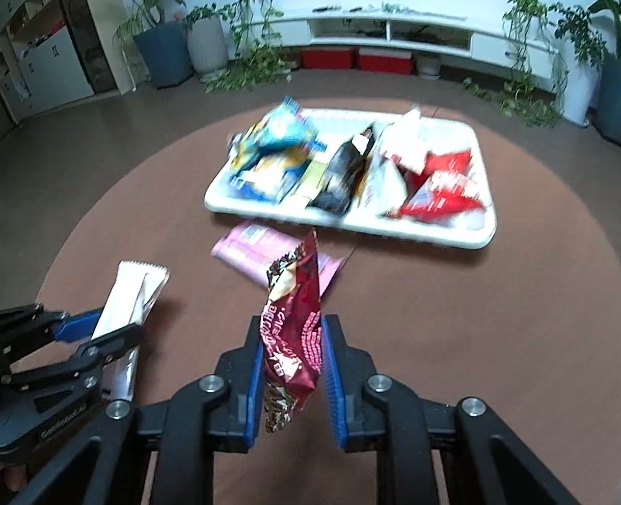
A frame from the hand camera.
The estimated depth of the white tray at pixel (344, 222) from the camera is 253 mm.
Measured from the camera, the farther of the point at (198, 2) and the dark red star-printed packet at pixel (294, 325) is the point at (198, 2).
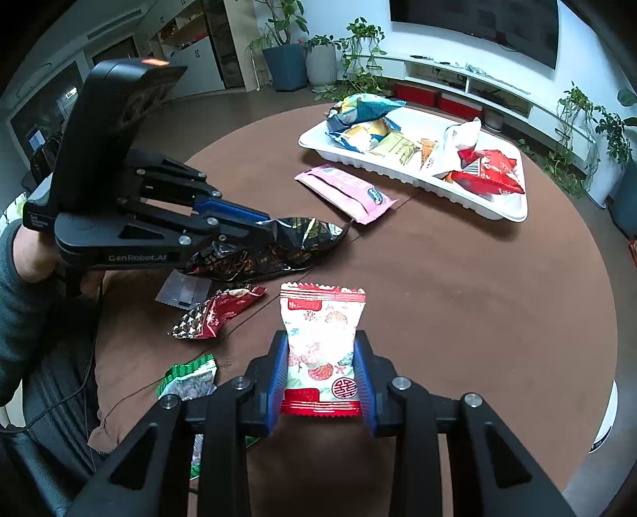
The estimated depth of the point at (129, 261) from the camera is 89 mm.
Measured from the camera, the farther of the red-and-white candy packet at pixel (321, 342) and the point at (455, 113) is the point at (455, 113).
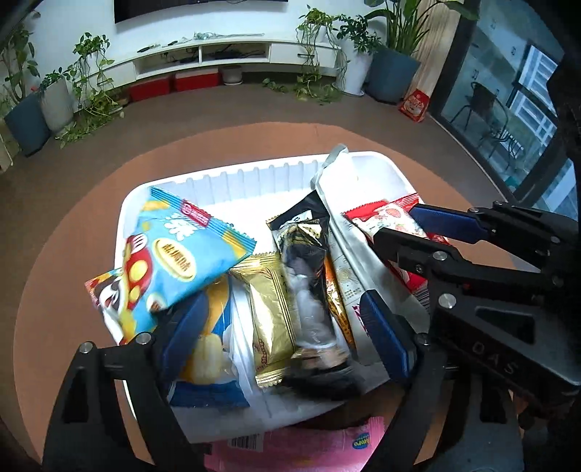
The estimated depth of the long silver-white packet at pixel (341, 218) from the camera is 152 mm.
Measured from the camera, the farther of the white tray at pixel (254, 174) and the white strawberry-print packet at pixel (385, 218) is the white tray.
